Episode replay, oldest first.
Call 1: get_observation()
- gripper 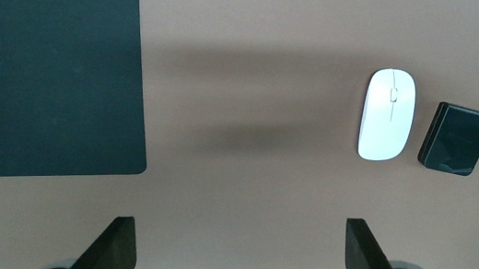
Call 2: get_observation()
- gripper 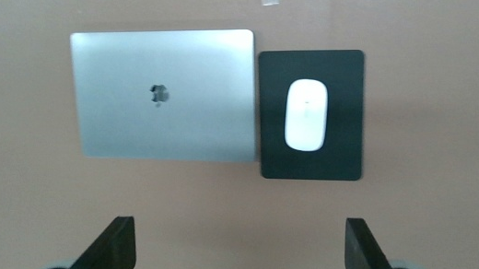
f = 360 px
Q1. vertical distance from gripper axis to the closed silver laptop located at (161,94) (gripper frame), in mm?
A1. up 22 millimetres

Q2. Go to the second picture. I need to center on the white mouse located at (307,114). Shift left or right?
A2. right

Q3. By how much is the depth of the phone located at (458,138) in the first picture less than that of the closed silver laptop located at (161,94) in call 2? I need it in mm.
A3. 134 millimetres

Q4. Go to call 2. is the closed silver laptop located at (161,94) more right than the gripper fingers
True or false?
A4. false

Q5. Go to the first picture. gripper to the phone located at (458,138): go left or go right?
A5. right

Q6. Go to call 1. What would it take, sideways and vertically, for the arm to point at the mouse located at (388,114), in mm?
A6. right 151 millimetres, up 15 millimetres

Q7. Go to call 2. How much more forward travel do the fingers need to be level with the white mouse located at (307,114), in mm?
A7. 392 millimetres

